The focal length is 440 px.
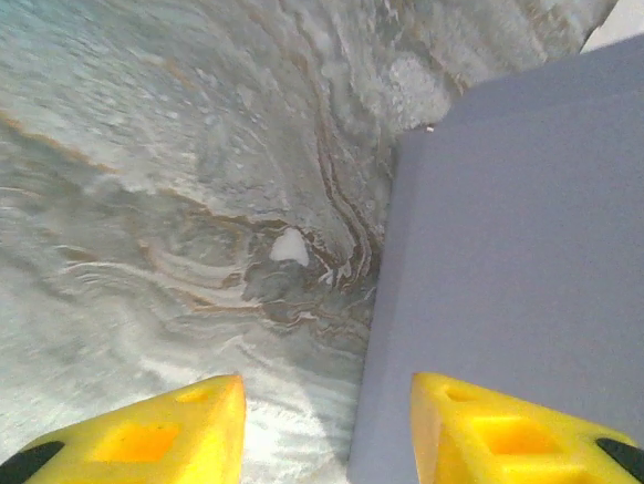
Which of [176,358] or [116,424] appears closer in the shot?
[116,424]

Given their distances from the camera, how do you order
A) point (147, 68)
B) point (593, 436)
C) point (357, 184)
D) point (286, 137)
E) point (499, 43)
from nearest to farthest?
point (593, 436), point (147, 68), point (286, 137), point (357, 184), point (499, 43)

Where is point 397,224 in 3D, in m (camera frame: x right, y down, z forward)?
(0.042, -0.010, 0.241)

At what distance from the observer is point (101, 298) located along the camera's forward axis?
0.579 feet

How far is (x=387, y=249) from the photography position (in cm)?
24.8

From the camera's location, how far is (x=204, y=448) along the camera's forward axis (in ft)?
0.217

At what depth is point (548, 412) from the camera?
0.071 m

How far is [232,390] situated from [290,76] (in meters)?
0.167

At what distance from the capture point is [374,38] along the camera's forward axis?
0.763 ft

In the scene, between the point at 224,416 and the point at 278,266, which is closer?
the point at 224,416

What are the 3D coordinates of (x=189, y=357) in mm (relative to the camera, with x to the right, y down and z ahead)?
(-60, 52, 198)

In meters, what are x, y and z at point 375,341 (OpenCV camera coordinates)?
(0.030, 0.056, 0.244)

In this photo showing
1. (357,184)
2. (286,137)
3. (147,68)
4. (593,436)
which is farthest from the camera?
(357,184)

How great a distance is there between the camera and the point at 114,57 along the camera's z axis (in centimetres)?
17.0

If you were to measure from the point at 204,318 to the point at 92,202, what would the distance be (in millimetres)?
69

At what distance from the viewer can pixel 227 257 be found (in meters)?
0.202

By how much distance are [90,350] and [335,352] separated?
12.1 cm

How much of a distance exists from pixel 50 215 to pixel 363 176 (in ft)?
0.487

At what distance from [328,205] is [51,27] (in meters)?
0.139

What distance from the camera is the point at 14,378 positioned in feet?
0.538

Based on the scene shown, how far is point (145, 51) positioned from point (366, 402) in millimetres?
205

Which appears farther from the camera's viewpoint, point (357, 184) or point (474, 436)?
point (357, 184)

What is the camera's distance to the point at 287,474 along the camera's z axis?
231 millimetres
